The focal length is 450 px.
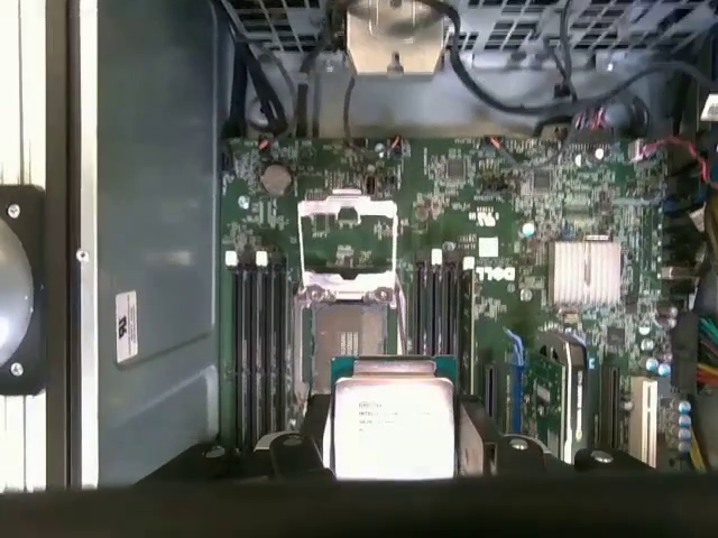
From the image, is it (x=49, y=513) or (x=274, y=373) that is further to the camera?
(x=274, y=373)

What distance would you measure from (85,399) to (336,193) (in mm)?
169

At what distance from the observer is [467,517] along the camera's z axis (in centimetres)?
7.8

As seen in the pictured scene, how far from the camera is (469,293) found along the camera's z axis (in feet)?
0.916

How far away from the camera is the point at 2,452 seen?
1.117ft

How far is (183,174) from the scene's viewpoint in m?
0.252

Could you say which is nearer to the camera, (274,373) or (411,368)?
(411,368)

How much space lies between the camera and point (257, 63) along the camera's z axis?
1.040ft

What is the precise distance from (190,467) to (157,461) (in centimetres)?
13.2

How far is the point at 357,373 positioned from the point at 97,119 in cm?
14.1

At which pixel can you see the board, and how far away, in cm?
[448,189], 30.3 cm

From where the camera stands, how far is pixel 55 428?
0.160 m

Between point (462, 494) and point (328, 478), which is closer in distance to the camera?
point (462, 494)

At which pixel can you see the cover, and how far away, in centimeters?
[349, 241], 30.5 centimeters

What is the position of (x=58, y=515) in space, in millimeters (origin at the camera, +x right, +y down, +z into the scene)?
(-53, 43, 77)

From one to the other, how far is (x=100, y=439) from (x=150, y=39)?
17.9 cm

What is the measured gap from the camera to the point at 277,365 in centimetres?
30.6

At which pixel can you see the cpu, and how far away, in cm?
(392, 430), 18.4 cm

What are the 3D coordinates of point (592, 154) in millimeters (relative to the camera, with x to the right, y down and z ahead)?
(158, -81, 297)

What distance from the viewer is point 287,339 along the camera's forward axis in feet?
1.005
